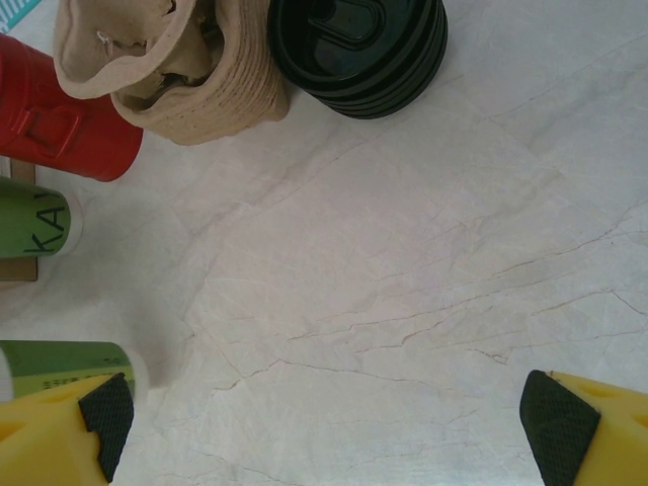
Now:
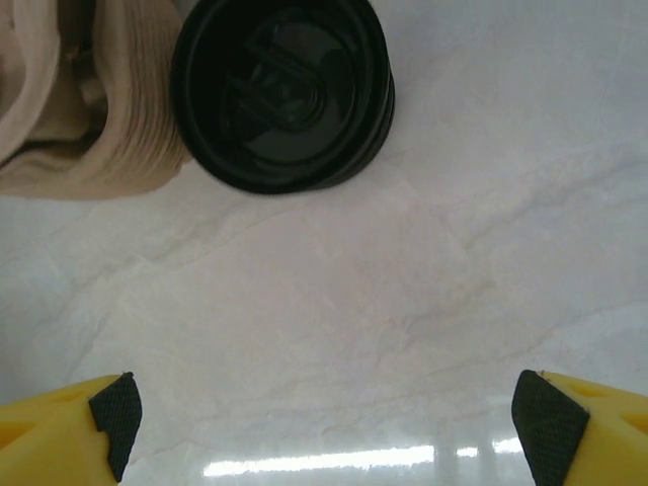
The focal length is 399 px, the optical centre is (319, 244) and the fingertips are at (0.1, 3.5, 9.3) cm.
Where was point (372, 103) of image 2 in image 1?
[417, 2]
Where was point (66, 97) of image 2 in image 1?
[196, 41]
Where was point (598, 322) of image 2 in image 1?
out of view
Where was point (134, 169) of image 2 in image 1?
[240, 94]
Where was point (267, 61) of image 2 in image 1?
[339, 1]
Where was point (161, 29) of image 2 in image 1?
out of view
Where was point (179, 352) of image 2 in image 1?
[273, 280]
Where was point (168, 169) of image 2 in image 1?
[265, 102]
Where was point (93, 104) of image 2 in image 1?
[213, 52]
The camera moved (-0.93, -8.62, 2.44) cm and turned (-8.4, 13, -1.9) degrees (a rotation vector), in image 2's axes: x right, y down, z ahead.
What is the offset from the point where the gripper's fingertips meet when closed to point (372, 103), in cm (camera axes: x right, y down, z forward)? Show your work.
In image 1: (417, 2)
Lens distortion: small
Corrected for the turn = (417, 2) rotated by (8.4, -13, 1.9) degrees = (339, -74)
Disparity in y = -74 - 103 = -177 px
Pixels from centre = -74 - 244 = -318 px
Depth = (focal length * move down - pixels from centre * move ahead) / disparity = (399 * (-8.62) - (-318) * 2.44) / (-177) = (-3439.38 - (-775.92)) / (-177) = -2663.46 / (-177) = 15.0 cm
Right of the camera = (x - centre x) * depth / focal length = (372 - 319) * 15.0 / 399 = 2.0 cm
Down from the camera = (y - centre y) * depth / focal length = (103 - 244) * 15.0 / 399 = -5.3 cm
From the fingertips = (right, down, depth) - fingertips = (2.0, -5.3, 15.0) - (0.1, 3.5, 9.3) = (1.9, -8.8, 5.7) cm
Is that point where the fingertips would close? no
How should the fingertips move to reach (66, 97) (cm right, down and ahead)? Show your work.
In image 1: (196, 41)
Lens distortion: small
Corrected for the turn = (196, 41) rotated by (8.4, -13, 1.9) degrees = (78, -75)
Disparity in y = -75 - 97 = -172 px
Pixels from centre = -75 - 244 = -319 px
Depth = (focal length * move down - pixels from centre * move ahead) / disparity = (399 * (-8.62) - (-319) * 2.44) / (-172) = (-3439.38 - (-778.36)) / (-172) = -2661.02 / (-172) = 15.5 cm
Right of the camera = (x - centre x) * depth / focal length = (66 - 319) * 15.5 / 399 = -9.8 cm
Down from the camera = (y - centre y) * depth / focal length = (97 - 244) * 15.5 / 399 = -5.7 cm
From the fingertips = (right, down, depth) - fingertips = (-9.8, -5.7, 15.5) - (0.1, 3.5, 9.3) = (-9.9, -9.2, 6.2) cm
Is that point where the fingertips would close? no
